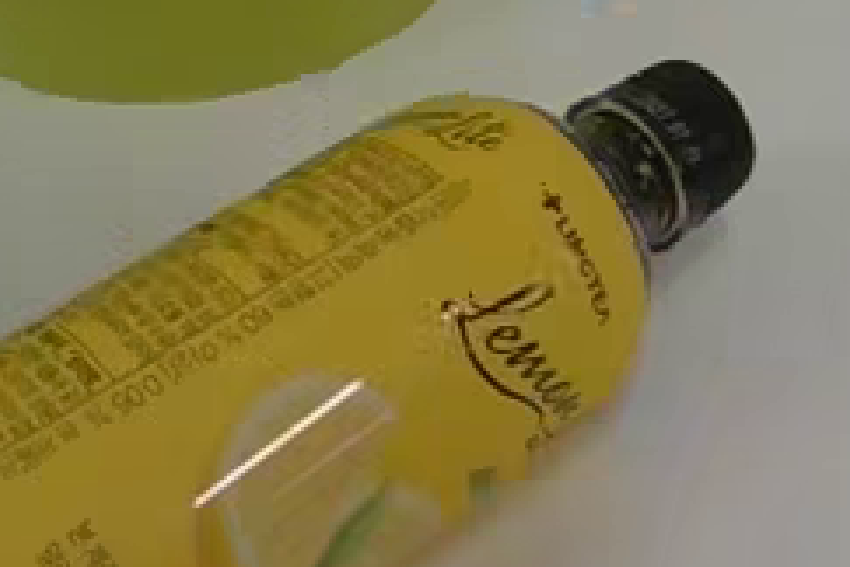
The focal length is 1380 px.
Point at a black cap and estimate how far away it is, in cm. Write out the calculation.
Location: (673, 148)
Opposite edges: (630, 77), (717, 208)
Span in the image = √((717 − 630)² + (208 − 77)²) = 157 px
Actual span ≈ 2.9 cm
Distance from the camera = focal length × actual span / span in the image = 1380 × 2.9 / 157 = 25.5 cm
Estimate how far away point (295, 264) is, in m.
0.204
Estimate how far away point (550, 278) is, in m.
0.214
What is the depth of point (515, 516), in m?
0.250
